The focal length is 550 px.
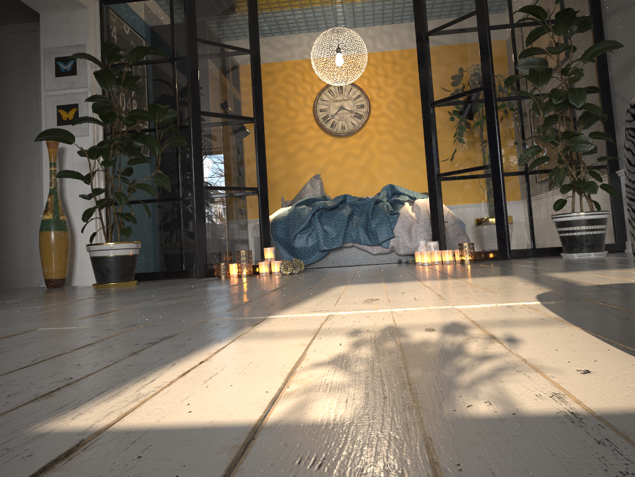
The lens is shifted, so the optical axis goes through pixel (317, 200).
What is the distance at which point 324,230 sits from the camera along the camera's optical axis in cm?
464

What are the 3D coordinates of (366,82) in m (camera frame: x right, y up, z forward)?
(0.62, 1.51, 7.03)

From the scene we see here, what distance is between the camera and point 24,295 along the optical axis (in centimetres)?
326

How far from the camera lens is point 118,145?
12.5 feet

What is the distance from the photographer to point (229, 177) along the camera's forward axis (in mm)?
4135

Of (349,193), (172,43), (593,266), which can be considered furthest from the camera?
(349,193)

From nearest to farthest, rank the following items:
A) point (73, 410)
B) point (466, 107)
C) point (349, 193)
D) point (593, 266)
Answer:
point (73, 410) → point (593, 266) → point (466, 107) → point (349, 193)

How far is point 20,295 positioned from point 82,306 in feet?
4.55

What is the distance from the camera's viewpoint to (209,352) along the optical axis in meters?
0.95

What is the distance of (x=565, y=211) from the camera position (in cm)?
410

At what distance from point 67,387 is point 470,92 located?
364cm

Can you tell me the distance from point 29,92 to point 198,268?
2.43 m

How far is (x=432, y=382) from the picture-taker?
0.64 metres

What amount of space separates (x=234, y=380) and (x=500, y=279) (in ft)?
5.42

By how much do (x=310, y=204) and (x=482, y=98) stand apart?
6.30 ft

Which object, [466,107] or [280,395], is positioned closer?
[280,395]

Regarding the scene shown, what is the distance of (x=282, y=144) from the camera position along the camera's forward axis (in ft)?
23.2

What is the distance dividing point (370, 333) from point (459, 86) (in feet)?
10.8

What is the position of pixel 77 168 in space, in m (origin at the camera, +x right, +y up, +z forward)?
(-1.91, 0.26, 4.36)

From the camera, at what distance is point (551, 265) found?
2.88m

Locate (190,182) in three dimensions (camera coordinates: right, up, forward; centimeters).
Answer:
(-102, 15, 441)

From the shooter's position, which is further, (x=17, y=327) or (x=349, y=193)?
(x=349, y=193)
